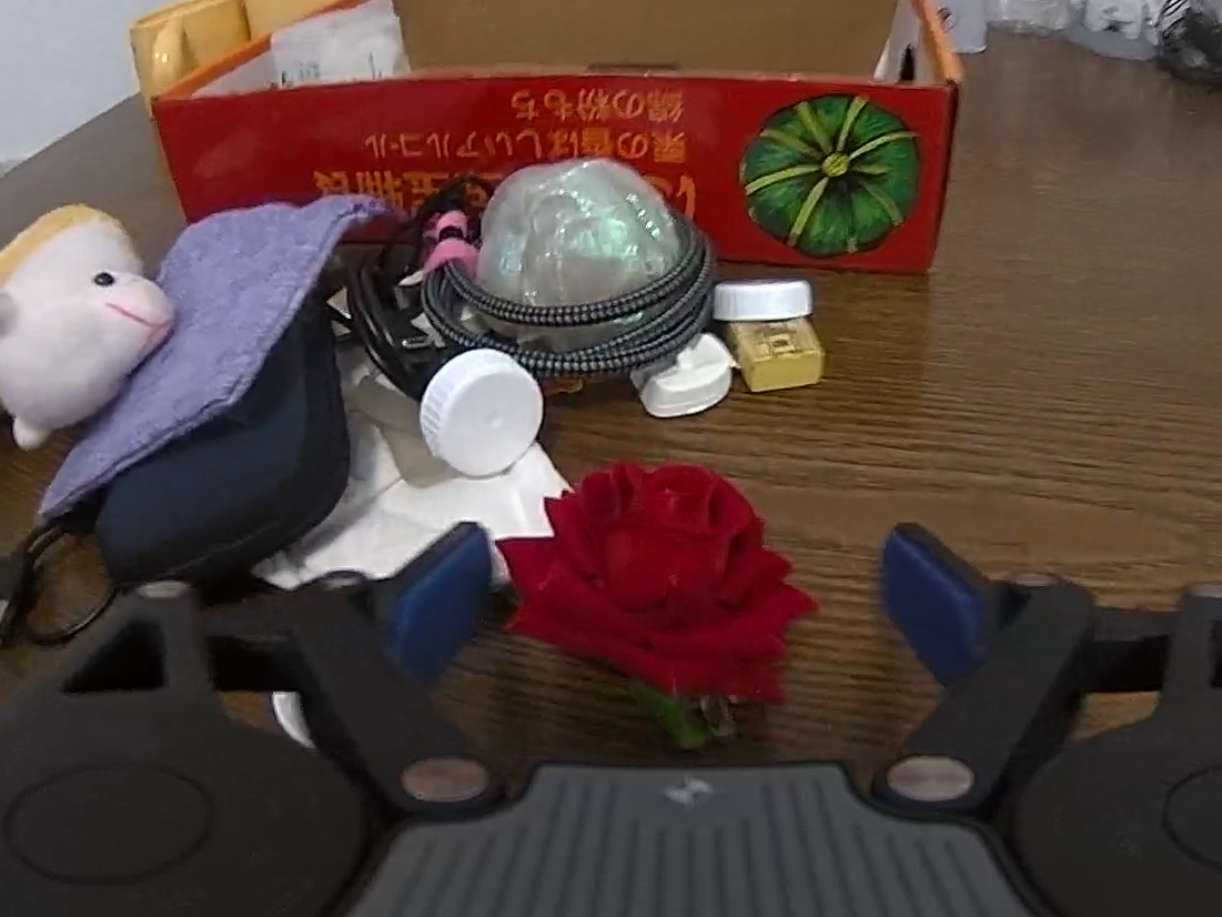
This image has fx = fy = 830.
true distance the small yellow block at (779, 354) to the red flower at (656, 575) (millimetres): 102
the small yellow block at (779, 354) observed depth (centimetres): 23.3
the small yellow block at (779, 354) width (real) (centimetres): 2.5
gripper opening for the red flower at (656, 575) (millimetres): 48
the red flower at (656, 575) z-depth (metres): 0.143
